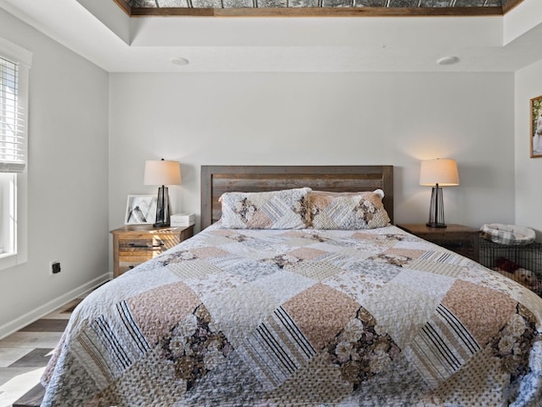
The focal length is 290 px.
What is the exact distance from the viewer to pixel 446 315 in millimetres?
1014

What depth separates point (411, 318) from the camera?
39.9 inches

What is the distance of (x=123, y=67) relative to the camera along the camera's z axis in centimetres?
308

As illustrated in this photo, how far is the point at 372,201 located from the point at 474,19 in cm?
180

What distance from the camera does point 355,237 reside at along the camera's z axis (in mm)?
2148

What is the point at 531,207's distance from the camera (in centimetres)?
292

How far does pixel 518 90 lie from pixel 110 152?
4.56m

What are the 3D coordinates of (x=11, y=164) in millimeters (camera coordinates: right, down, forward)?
(-1889, -284, 2126)

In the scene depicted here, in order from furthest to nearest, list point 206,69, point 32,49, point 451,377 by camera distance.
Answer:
point 206,69 > point 32,49 > point 451,377

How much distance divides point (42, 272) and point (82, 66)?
6.47ft

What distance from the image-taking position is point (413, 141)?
3.13 metres

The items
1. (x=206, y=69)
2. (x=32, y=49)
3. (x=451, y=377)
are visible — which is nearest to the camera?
(x=451, y=377)

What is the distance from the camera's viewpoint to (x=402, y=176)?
10.4ft

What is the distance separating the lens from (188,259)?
1.50 metres

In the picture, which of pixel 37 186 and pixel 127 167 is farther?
pixel 127 167

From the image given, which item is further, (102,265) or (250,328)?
(102,265)

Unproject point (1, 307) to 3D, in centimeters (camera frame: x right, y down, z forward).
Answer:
(-194, 75, 210)

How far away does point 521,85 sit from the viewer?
2.99m

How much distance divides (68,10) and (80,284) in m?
2.38

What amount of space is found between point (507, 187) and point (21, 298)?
4.73 metres

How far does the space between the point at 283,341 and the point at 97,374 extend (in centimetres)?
69

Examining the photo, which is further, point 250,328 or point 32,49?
point 32,49

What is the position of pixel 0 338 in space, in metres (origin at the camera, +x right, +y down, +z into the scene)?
(-1.90, 0.95, 2.05)
